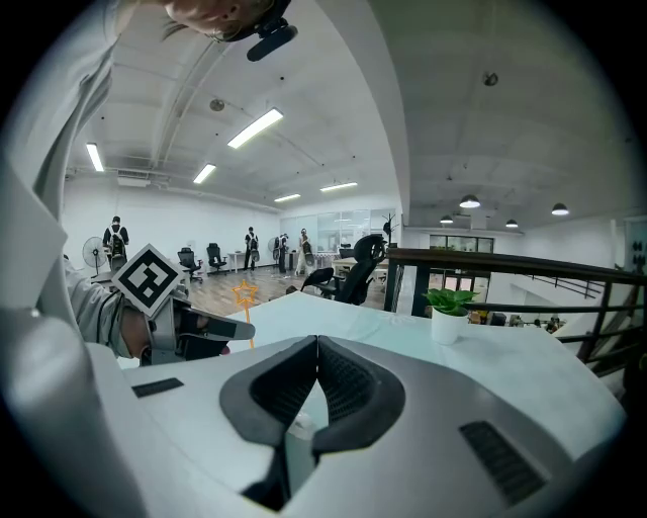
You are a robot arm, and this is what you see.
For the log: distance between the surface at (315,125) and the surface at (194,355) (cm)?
387.1

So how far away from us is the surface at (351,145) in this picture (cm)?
326.4

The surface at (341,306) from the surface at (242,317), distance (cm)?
41.7

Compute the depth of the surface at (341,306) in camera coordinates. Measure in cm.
66.9

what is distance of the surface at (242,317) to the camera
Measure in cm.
52.2

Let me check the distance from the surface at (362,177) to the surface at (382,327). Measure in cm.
553.9

